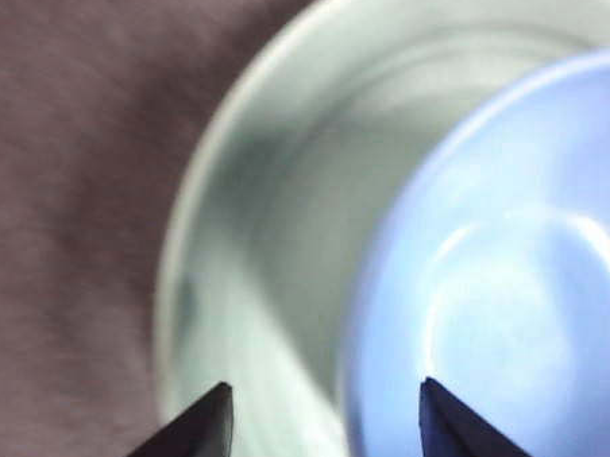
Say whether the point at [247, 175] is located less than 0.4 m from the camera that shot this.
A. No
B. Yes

B.

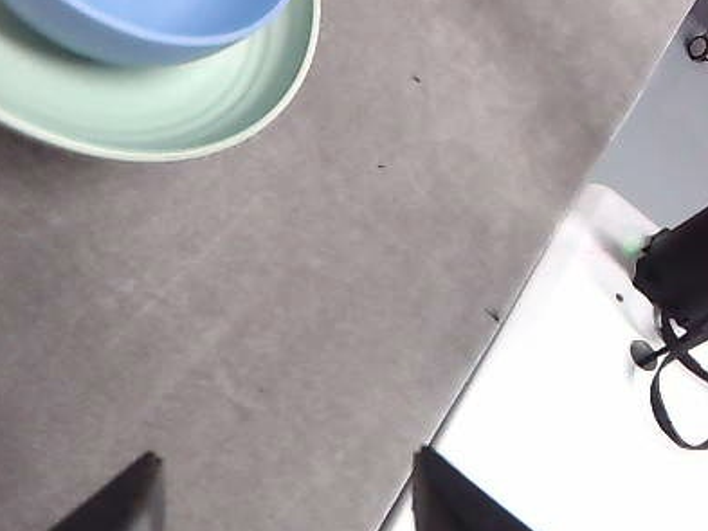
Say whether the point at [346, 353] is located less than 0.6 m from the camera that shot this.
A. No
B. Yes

B.

